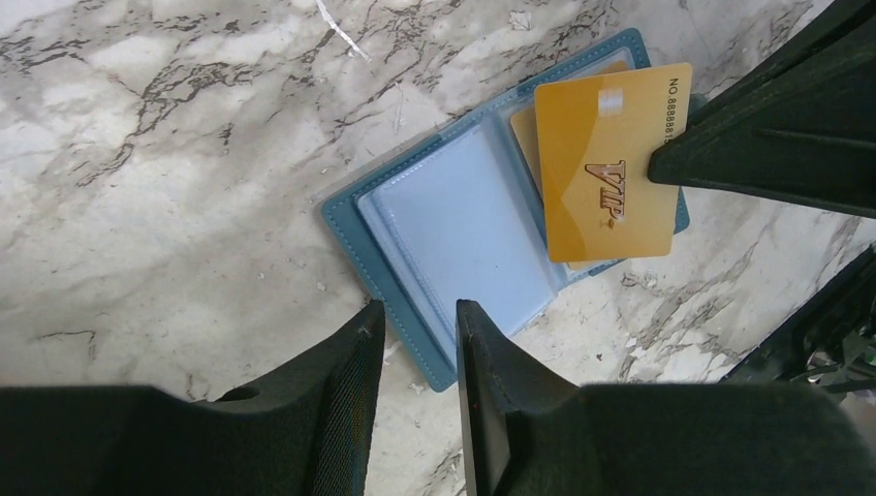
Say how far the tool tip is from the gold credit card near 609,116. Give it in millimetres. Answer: 101 millimetres
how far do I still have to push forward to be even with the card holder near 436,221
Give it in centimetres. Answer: 4.9 centimetres
